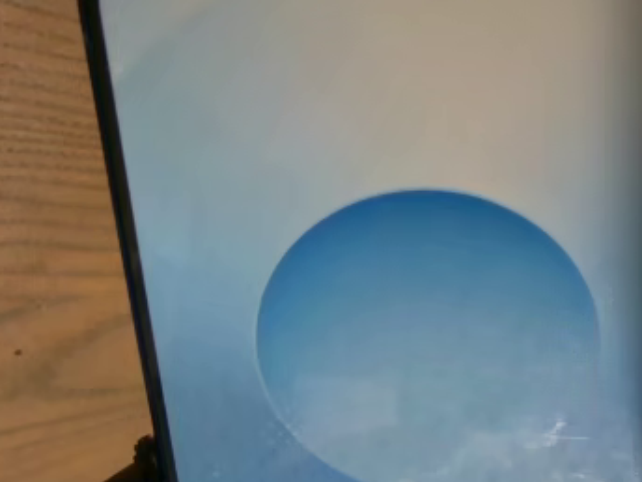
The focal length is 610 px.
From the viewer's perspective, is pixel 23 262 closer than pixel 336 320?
No

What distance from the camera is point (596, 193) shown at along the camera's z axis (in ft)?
0.214

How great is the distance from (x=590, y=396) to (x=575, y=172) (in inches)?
1.16

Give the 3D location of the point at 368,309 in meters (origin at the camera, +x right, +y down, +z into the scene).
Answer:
(0.006, 0.009, 0.076)

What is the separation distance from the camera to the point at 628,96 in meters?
0.061

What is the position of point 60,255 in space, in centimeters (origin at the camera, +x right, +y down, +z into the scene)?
(-7.4, 0.5, 19.1)

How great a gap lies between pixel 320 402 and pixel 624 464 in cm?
4.2

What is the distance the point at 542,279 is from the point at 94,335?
193 millimetres

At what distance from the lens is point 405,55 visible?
65 millimetres

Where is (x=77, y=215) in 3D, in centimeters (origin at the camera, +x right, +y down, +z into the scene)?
(-6.6, -0.7, 18.3)

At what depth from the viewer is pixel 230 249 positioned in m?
0.077

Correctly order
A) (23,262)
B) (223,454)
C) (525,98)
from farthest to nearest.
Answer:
(23,262) > (223,454) > (525,98)

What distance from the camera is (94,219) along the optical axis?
18.7cm

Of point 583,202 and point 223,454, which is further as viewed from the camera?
point 223,454

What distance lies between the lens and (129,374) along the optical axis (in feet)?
0.872

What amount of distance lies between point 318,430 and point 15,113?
0.107m

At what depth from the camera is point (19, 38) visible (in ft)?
0.448

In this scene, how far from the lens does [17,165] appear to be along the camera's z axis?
15.9 cm

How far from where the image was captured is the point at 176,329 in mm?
82

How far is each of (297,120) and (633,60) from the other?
37 mm

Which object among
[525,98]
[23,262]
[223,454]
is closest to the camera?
[525,98]
